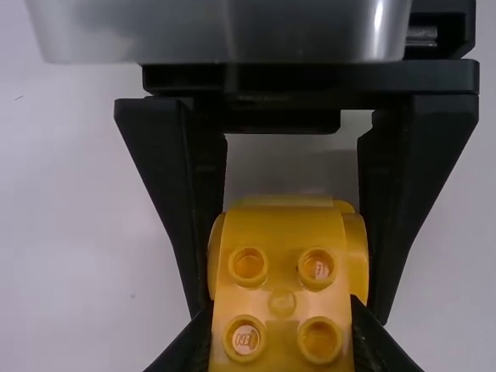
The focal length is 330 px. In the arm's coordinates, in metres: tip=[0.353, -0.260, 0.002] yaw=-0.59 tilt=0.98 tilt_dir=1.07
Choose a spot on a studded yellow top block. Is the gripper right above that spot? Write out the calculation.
Studded yellow top block: at (287, 257)
Spot straight below the gripper: (280, 317)
Offset right in the image ≈ 0.005 m
Offset up in the image ≈ 0.011 m
Image right, in the arm's axes = (cos(yaw), sin(yaw)) = (cos(-0.59), sin(-0.59)) = (0.831, -0.556)
Image up, in the arm's axes = (-sin(yaw), cos(yaw)) = (0.556, 0.831)
Move = offset right * image right + offset up * image up = 0.005 * (0.831, -0.556) + 0.011 * (0.556, 0.831) = (0.010, 0.006) m
New position = tip + move = (0.353, -0.260) + (0.010, 0.006) = (0.363, -0.254) m
Length of the move = sqrt(0.010^2 + 0.006^2) = 0.012 m
Lined up (within 0.02 m)? 0.012 < 0.02, so yes
